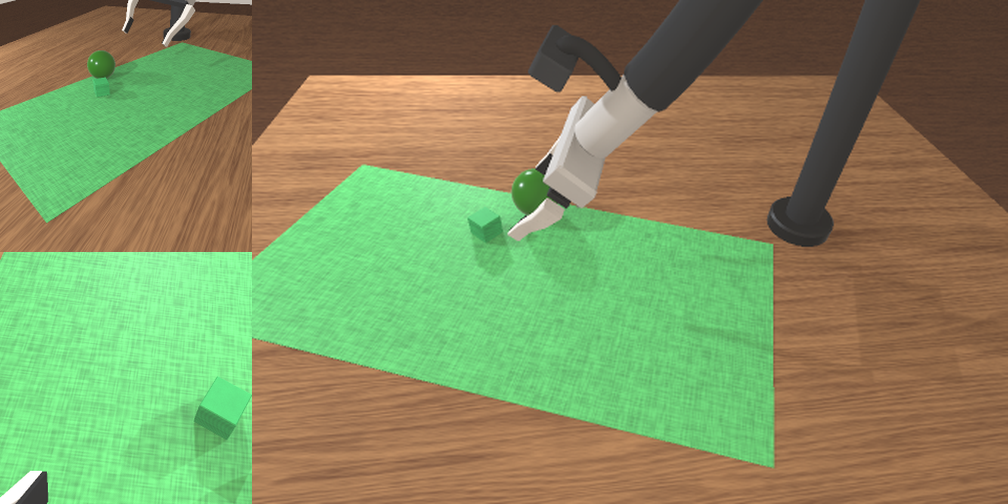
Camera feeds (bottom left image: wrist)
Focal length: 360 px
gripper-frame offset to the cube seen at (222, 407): 41 millimeters right, then 7 millimeters up, then 111 millimeters forward.
